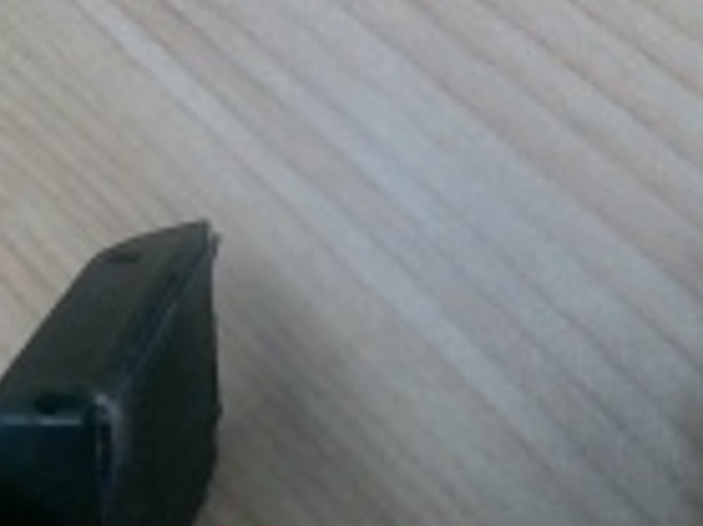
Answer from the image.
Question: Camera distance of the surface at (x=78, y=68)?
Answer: 13.3 cm

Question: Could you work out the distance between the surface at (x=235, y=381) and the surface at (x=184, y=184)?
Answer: 2.5 cm

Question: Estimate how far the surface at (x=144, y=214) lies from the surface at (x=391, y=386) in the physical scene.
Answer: 3.4 cm

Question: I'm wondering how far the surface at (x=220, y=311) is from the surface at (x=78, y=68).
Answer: 3.7 cm

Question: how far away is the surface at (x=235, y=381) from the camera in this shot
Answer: 11.4 cm

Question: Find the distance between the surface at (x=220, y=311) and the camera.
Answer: 11.8 cm

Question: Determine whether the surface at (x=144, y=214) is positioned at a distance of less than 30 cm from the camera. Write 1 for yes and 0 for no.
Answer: 1

